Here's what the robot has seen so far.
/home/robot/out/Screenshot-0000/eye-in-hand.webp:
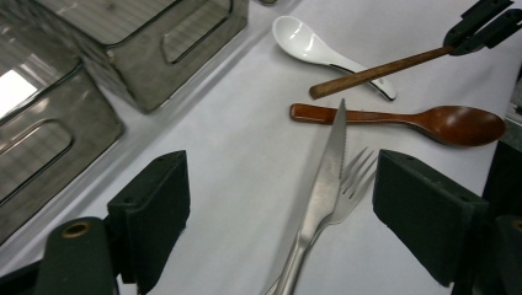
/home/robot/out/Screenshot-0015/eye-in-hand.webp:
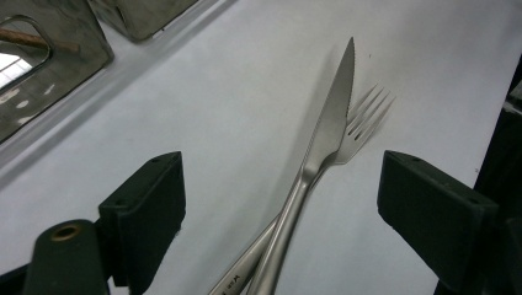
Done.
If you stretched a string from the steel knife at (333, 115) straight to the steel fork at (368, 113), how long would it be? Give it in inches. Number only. 1.6
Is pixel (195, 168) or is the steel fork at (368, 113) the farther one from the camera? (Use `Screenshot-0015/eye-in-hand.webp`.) steel fork at (368, 113)
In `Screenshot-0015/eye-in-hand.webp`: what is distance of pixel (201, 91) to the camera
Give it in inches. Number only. 7.8
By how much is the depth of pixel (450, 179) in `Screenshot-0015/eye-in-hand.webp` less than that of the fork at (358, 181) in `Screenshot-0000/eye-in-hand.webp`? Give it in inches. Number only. 5.5
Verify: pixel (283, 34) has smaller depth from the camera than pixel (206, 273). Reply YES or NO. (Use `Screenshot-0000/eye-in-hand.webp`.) NO.
